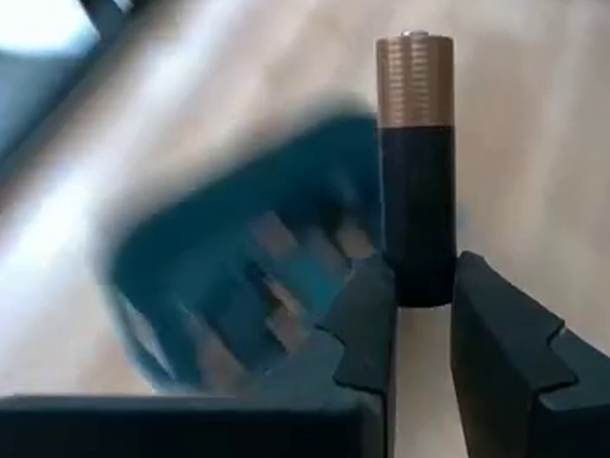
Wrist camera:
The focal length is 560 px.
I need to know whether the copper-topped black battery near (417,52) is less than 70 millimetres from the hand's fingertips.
Yes.
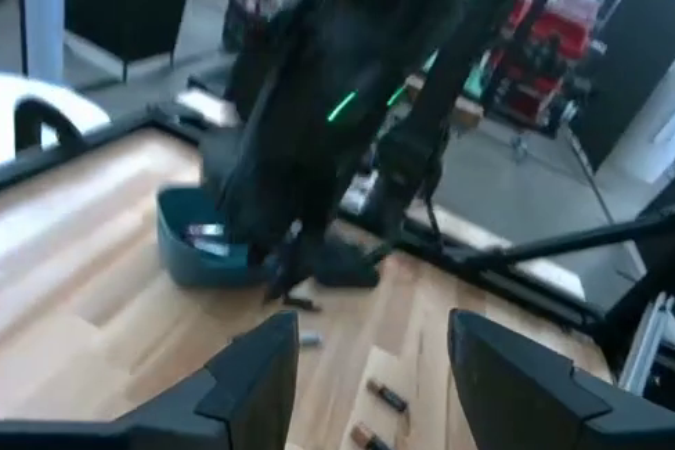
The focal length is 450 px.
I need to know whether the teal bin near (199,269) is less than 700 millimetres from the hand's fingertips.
Yes.
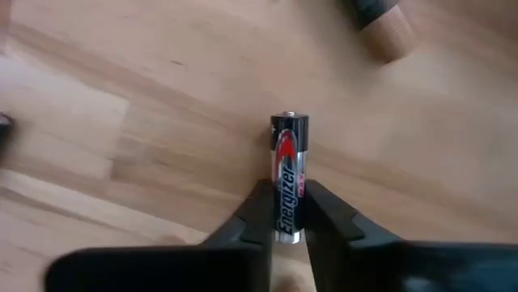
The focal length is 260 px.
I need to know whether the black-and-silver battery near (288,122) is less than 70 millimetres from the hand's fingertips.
Yes.
